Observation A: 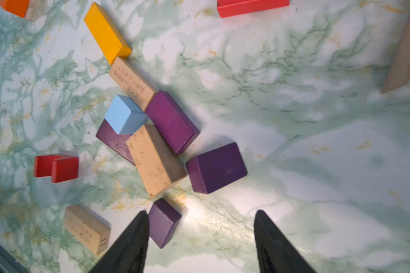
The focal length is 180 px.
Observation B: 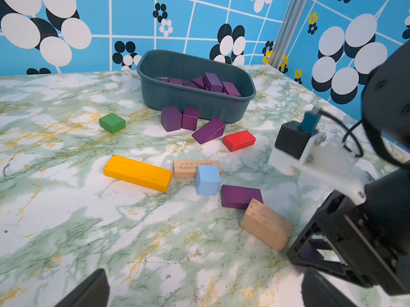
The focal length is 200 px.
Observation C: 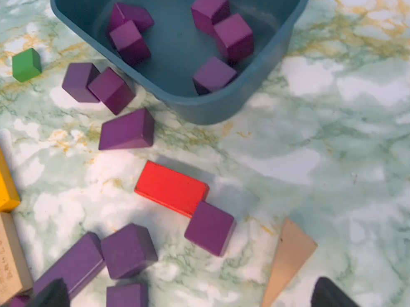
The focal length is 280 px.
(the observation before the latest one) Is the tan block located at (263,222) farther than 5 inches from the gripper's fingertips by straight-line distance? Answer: Yes.
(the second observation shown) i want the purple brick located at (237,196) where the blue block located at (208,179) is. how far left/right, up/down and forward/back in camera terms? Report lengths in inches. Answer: Left by 1.8 inches, up by 1.0 inches and back by 0.4 inches.
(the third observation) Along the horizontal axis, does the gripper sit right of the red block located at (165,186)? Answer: Yes.
